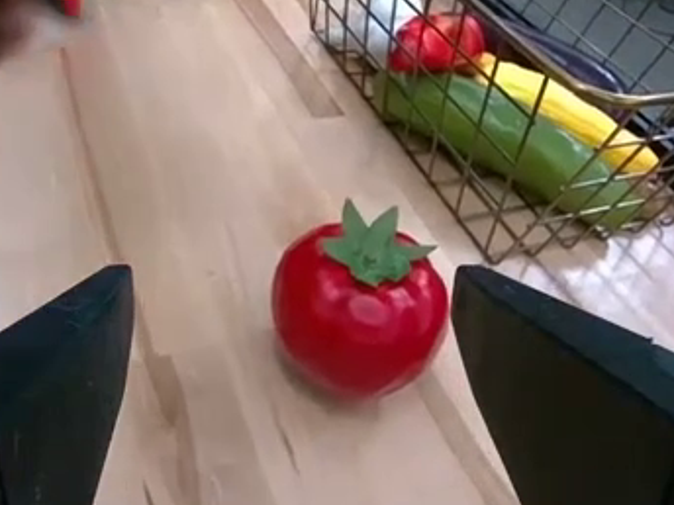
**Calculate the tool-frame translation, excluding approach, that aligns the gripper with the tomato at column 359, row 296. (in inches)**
The gripper should go 1.1 inches right and 2.3 inches down.

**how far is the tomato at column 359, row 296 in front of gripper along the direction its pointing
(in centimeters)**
10.4 centimeters from the fingertips.

